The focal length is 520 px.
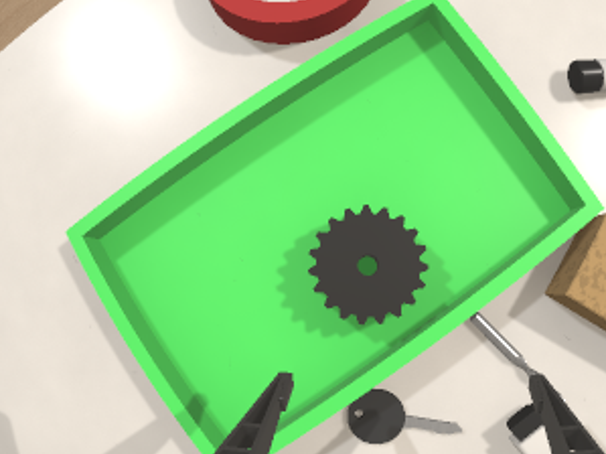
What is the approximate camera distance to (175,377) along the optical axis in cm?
23.5

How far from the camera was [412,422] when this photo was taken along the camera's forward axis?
0.751ft

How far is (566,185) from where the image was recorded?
21.9 centimetres

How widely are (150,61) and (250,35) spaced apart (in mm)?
57

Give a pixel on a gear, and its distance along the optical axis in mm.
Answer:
(390, 256), 215 mm

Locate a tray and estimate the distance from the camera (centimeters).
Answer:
[278,179], 24.7 centimeters

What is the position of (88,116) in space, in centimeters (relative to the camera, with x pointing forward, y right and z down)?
(26.5, -12.0, -5.7)

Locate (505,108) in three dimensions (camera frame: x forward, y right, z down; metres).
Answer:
(0.230, 0.097, -0.058)

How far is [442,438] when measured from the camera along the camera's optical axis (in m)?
0.229

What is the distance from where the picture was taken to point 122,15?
0.270 metres

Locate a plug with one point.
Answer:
[532,438]

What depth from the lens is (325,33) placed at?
253 millimetres

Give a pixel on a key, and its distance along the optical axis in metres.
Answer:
[388, 418], 0.230 metres

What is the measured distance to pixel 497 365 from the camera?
23.0 cm

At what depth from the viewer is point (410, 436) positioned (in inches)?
9.09
